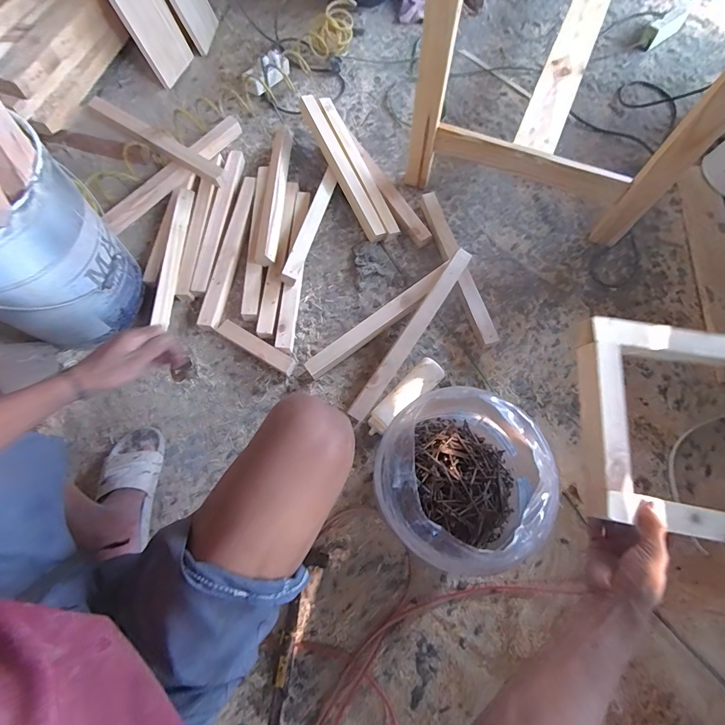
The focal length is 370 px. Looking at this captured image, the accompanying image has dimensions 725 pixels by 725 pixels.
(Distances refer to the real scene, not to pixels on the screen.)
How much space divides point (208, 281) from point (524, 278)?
765mm

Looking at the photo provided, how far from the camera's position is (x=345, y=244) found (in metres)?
0.95

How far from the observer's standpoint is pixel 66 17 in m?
0.96

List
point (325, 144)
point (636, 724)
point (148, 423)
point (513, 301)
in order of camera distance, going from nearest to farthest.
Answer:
point (636, 724)
point (148, 423)
point (513, 301)
point (325, 144)

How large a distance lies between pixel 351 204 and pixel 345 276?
0.711 ft

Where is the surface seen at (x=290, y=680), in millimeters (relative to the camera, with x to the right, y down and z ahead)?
(-125, 555, 649)

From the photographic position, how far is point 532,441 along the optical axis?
0.45 meters

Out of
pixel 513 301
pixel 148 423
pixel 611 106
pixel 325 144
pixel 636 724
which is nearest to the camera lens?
pixel 636 724

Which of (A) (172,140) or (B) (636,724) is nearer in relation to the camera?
(B) (636,724)

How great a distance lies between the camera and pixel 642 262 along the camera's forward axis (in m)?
0.94

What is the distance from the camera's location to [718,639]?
60.8 cm

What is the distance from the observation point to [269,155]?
1.03 meters

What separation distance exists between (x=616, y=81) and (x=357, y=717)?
5.761ft

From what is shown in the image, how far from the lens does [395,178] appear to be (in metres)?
1.04

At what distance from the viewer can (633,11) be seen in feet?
4.18

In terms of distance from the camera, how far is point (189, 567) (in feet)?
1.19

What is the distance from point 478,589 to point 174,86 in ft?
5.03

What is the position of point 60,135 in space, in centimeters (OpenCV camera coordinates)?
(-77.8, -58.3, 95.8)

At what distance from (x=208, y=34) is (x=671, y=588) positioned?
1.84 meters

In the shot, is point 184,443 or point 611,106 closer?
point 184,443

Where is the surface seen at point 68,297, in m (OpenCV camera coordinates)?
(-0.546, -0.121, 0.691)

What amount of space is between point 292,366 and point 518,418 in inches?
19.80

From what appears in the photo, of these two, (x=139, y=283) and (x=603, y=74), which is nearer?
(x=139, y=283)
